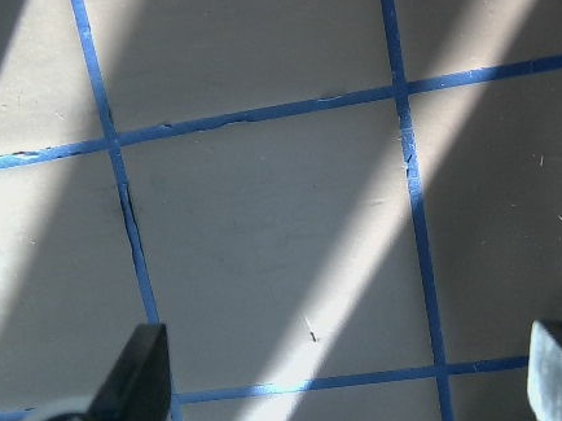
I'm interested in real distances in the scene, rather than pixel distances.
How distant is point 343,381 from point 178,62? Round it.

Approximately 30 centimeters.

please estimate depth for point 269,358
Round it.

It's about 53 centimeters away.

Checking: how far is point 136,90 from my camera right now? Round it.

Depth: 49 centimeters.

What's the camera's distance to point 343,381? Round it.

Looks like 52 centimeters.

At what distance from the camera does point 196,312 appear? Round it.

Estimated at 53 centimeters.

